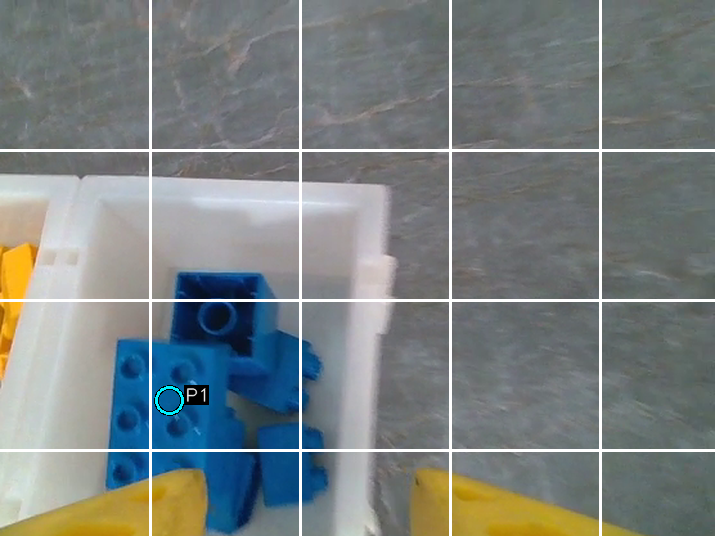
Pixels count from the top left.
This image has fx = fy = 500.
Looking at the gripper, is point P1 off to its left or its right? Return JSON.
{"answer": "left"}
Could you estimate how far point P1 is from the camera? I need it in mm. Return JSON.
{"answer_mm": 154}
